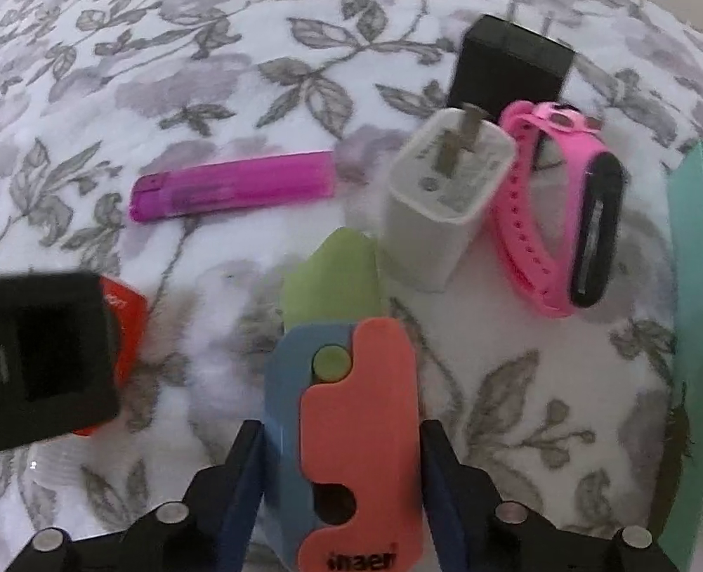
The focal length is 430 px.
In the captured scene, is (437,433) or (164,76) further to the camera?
(164,76)

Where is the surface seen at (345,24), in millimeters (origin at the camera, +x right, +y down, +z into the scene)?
(-2, -146, 209)

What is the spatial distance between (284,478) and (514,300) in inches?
3.69

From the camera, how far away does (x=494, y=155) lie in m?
0.116

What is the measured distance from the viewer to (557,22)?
210mm

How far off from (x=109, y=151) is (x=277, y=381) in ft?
0.492

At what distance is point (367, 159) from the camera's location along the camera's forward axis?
16.7cm

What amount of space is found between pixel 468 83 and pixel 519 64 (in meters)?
0.022

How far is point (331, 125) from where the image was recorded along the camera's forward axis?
6.91 inches

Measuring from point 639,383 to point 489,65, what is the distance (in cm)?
12.2

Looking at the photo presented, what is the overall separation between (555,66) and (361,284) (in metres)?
0.100

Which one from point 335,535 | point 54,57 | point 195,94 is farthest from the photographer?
point 54,57

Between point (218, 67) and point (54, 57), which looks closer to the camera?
point (218, 67)

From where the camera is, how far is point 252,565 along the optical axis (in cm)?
10.9

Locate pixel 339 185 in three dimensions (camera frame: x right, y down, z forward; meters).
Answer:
(-0.004, -0.038, 0.162)

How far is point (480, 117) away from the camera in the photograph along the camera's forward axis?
0.341ft

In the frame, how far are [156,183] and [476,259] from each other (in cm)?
12.5

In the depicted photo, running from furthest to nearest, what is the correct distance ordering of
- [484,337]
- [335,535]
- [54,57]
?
[54,57]
[484,337]
[335,535]

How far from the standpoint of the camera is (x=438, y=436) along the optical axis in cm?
10.5

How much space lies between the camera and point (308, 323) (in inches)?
4.94

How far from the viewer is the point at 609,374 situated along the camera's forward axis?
128 mm

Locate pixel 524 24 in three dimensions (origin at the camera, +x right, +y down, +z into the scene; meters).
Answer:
(0.103, -0.156, 0.208)

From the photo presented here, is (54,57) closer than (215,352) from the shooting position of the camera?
No
